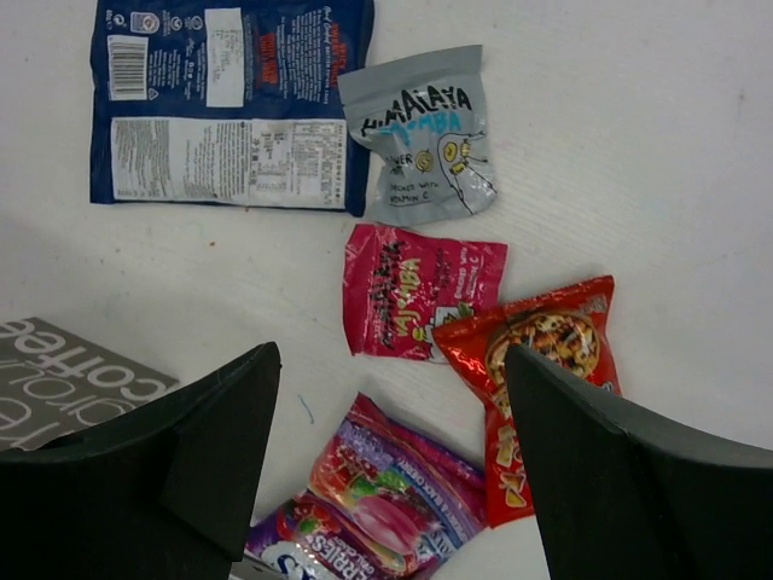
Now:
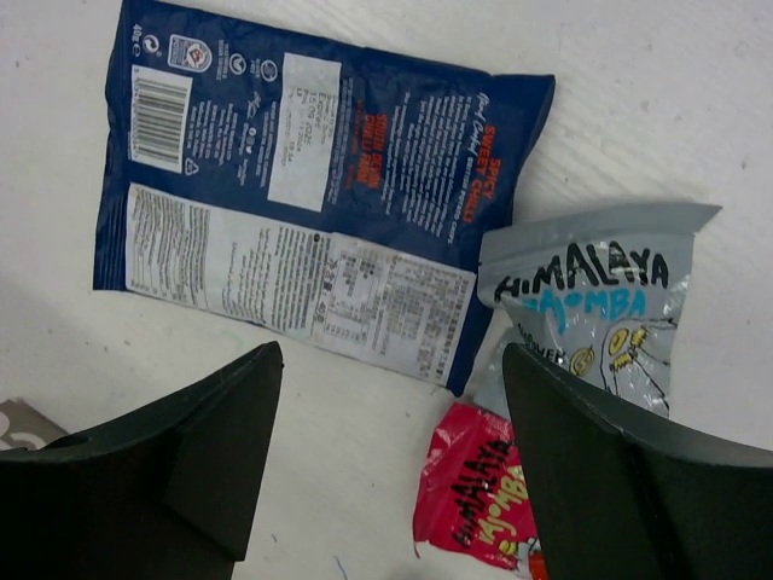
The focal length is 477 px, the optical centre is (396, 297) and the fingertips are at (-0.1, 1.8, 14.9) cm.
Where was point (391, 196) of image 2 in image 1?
[286, 85]
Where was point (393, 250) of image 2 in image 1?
[292, 120]
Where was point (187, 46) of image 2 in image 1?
[142, 18]
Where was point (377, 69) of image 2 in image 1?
[263, 6]
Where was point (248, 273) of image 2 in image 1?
[199, 159]
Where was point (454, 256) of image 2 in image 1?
[331, 111]
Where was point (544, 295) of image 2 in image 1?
[392, 125]
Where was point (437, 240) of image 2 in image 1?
[318, 104]
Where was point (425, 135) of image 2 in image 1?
[298, 40]
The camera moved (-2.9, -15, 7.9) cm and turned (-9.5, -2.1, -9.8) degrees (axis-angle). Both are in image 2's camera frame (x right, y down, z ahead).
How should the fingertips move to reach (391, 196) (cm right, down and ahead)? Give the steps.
In image 1: (286, 85)
Lens distortion: small
Without the rotation = (286, 85) rotated by (9.5, 2.1, 9.8) degrees = (343, -32)
Shift in y = -32 - 196 = -228 px
Pixels from centre = -32 - 297 = -329 px
Depth = (focal length * move down - pixels from centre * move ahead) / shift = (477 * (-15) - (-329) * 7.9) / (-228) = (-7155 - (-2599.1)) / (-228) = -4555.9 / (-228) = 20.0 cm
Right of the camera = (x - centre x) * depth / focal length = (391 - 396) * 20.0 / 477 = -0.2 cm
Down from the camera = (y - centre y) * depth / focal length = (196 - 297) * 20.0 / 477 = -4.2 cm
From the fingertips = (right, down, depth) - fingertips = (-0.2, -4.2, 20.0) - (-0.1, 1.8, 14.9) = (-0.1, -6.0, 5.1) cm
Would the fingertips close on that exact spot? no
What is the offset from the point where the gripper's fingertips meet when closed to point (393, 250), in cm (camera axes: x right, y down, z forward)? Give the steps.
In image 1: (292, 120)
Lens distortion: small
Without the rotation = (292, 120) rotated by (9.5, 2.1, 9.8) degrees = (343, 10)
Shift in y = 10 - 250 = -240 px
Pixels from centre = 10 - 297 = -287 px
Depth = (focal length * move down - pixels from centre * move ahead) / shift = (477 * (-15) - (-287) * 7.9) / (-240) = (-7155 - (-2267.3)) / (-240) = -4887.7 / (-240) = 20.4 cm
Right of the camera = (x - centre x) * depth / focal length = (393 - 396) * 20.4 / 477 = -0.1 cm
Down from the camera = (y - centre y) * depth / focal length = (250 - 297) * 20.4 / 477 = -2.0 cm
From the fingertips = (right, down, depth) - fingertips = (-0.1, -2.0, 20.4) - (-0.1, 1.8, 14.9) = (0.0, -3.8, 5.5) cm
Would the fingertips close on that exact spot? no
